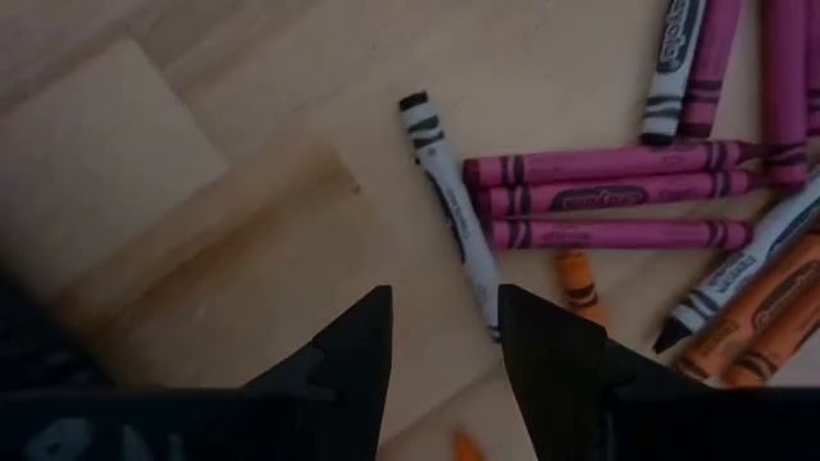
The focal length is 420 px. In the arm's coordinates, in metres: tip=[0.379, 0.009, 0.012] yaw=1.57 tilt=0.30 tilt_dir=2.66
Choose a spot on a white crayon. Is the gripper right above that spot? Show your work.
White crayon: at (451, 199)
Going straight down, the gripper lands at: (442, 295)
Error right in the image ≈ 0.002 m
Error up in the image ≈ 0.028 m
Image right, in the arm's axes = (cos(yaw), sin(yaw)) = (cos(1.57), sin(1.57)) = (0.001, 1.000)
Image up, in the arm's axes = (-sin(yaw), cos(yaw)) = (-1.000, 0.001)
Move = error right × image right + error up × image up = 0.002 × (0.001, 1.000) + 0.028 × (-1.000, 0.001) = (-0.028, 0.002) m
Target = tip + move = (0.379, 0.009) + (-0.028, 0.002) = (0.351, 0.011) m
Length of the move = √((-0.028)² + 0.002²) = 0.028 m
Lined up (within 0.02 m)? 0.028 ≥ 0.02, so no
